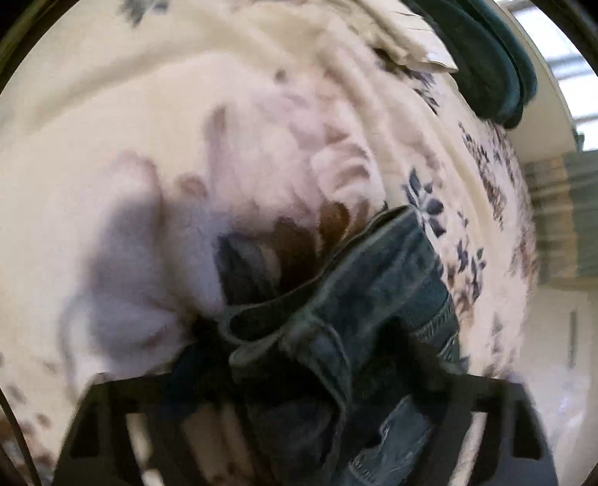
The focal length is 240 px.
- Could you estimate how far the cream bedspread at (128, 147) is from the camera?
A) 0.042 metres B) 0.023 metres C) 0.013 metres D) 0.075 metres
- D)
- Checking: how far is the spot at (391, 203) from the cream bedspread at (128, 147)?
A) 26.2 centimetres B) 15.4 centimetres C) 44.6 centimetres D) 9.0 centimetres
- B)
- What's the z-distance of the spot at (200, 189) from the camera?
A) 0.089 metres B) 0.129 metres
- A)
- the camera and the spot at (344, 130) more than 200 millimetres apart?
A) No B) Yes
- A)
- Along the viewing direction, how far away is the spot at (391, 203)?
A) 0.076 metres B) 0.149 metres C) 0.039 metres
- B)
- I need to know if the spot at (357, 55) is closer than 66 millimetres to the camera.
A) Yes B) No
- B)
